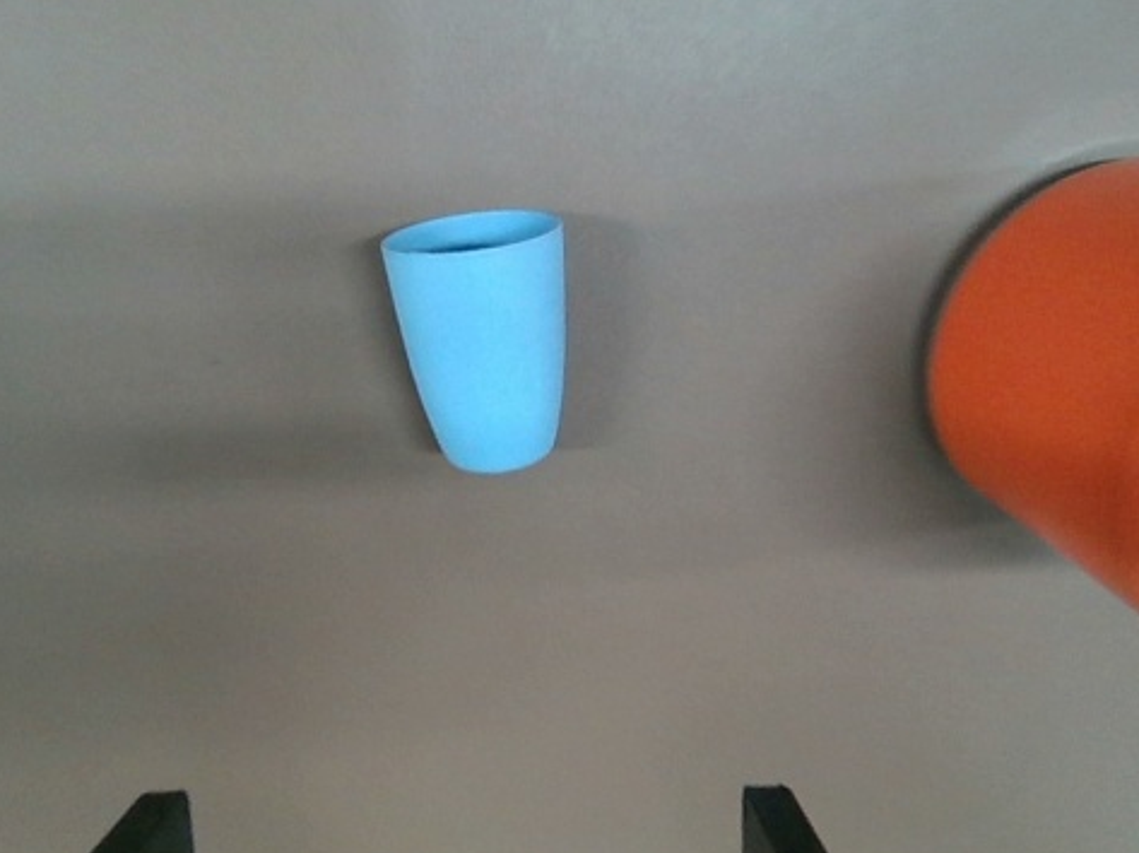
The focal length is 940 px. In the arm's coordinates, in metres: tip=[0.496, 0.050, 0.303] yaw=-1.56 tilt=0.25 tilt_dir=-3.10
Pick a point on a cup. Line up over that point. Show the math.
Cup: at (480, 338)
Going straight down, the gripper lands at: (494, 390)
Error right in the image ≈ -0.006 m
Error up in the image ≈ 0.024 m
Image right, in the arm's axes = (cos(yaw), sin(yaw)) = (cos(-1.56), sin(-1.56)) = (0.011, -1.000)
Image up, in the arm's axes = (-sin(yaw), cos(yaw)) = (1.000, 0.011)
Move = error right * image right + error up * image up = -0.006 * (0.011, -1.000) + 0.024 * (1.000, 0.011) = (0.024, 0.006) m
Target = tip + move = (0.496, 0.050) + (0.024, 0.006) = (0.520, 0.056) m
Distance to move = sqrt(0.024^2 + 0.006^2) = 0.025 m
Already lined up (within 0.02 m)? 0.025 >= 0.02, so no
